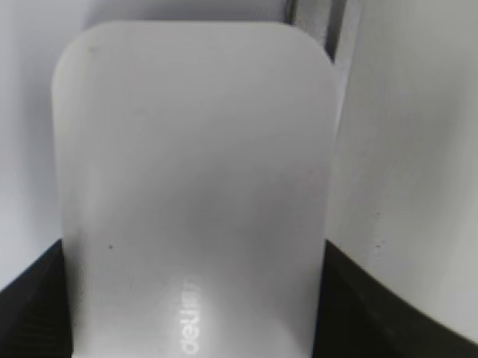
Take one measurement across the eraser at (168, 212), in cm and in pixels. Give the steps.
True size ~ 5.9 cm
Endpoints: (62, 212), (325, 212)
Size in the image = 325 - 62 = 263 px
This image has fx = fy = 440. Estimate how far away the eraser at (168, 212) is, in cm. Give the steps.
Distance = focal length * true size / size in the image = 440 * 5.9 / 263 = 9.9 cm
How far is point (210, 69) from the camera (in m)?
0.091
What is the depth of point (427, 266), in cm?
16.0
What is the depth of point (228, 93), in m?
0.092
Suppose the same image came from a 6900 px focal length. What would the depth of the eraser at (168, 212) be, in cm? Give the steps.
Distance = focal length * true size / size in the image = 6900 * 5.9 / 263 = 154.8 cm
